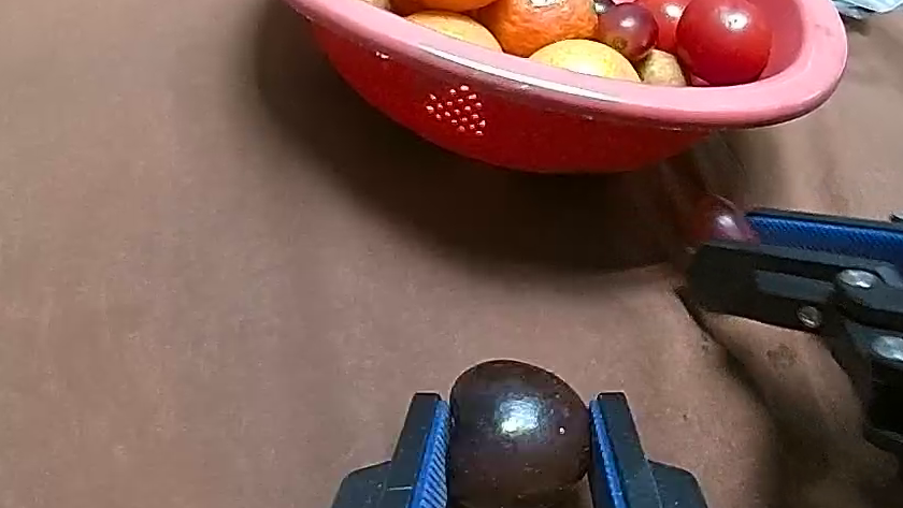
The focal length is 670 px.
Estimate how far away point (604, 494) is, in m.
0.099
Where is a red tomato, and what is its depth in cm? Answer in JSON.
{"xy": [719, 35], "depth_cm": 19.1}
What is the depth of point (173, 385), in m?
0.127
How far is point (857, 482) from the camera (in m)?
0.148
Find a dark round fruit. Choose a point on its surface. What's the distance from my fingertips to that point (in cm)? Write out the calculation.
Where the fingertips would meet: pixel (515, 420), depth ≈ 13.1 cm
Dark round fruit: pixel (522, 429), depth ≈ 10.9 cm
Ahead = object depth - fingertip depth = 10.9 - 13.1 = -2.2 cm
Right of the fingertips ≈ 0.1 cm
Down from the fingertips ≈ -0.4 cm
Total distance = √(ahead² + right² + down²) = √((-2.2)² + 0.1² + (-0.4)²) = 2.2 cm
